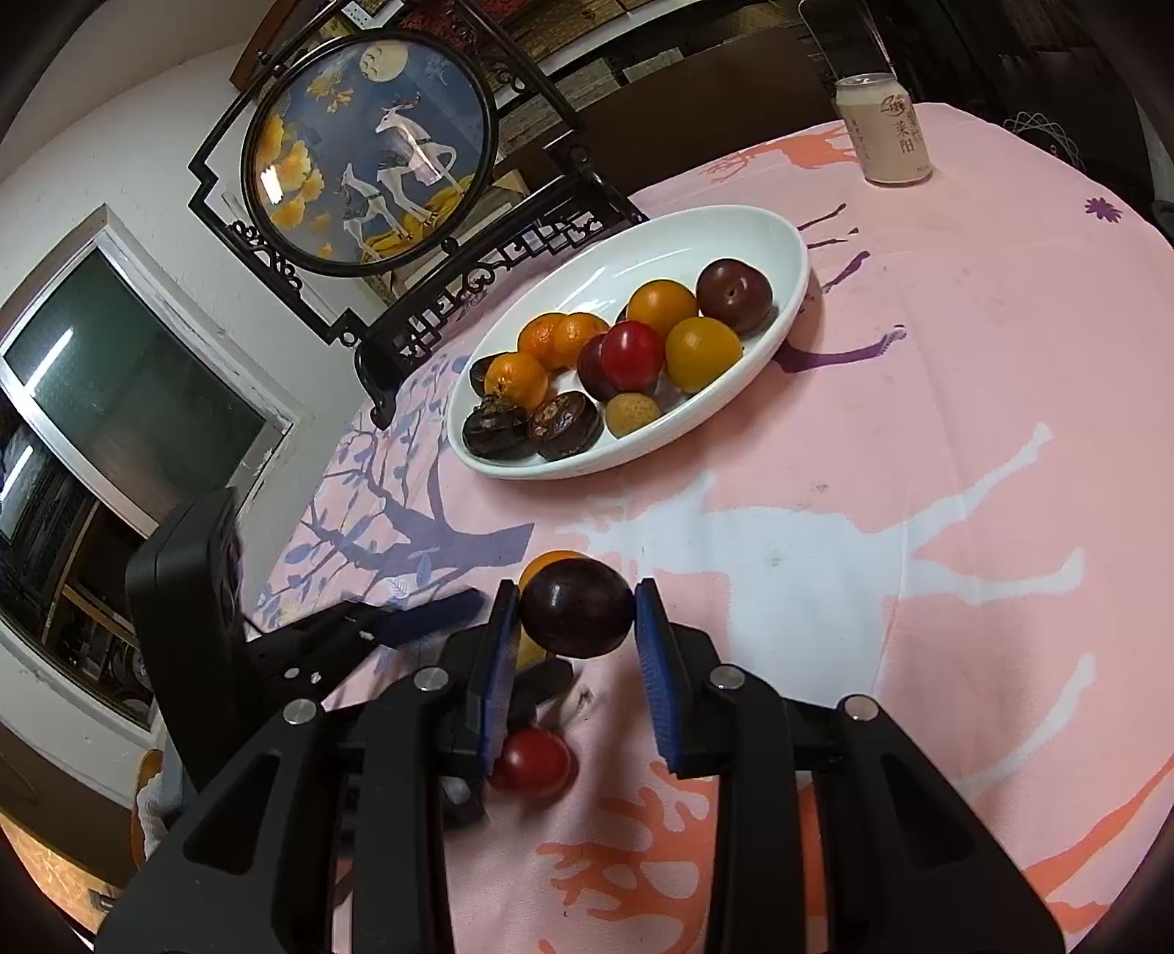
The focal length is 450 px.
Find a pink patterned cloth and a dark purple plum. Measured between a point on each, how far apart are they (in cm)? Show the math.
Pink patterned cloth: pixel (954, 514), depth ≈ 11.2 cm
Dark purple plum: pixel (578, 617), depth ≈ 11.1 cm
Difference across the image ≈ 12.8 cm
Depth difference = 11.2 - 11.1 = 0.1 cm
Distance = √(difference across the image² + depth difference²) = √(12.8² + 0.1²) = 12.8 cm
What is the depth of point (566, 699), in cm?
16.3
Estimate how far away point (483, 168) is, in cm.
39.4
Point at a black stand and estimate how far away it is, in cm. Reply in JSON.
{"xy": [367, 147], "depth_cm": 34.9}
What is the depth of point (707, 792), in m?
0.113
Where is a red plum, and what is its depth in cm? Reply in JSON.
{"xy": [533, 762], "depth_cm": 12.7}
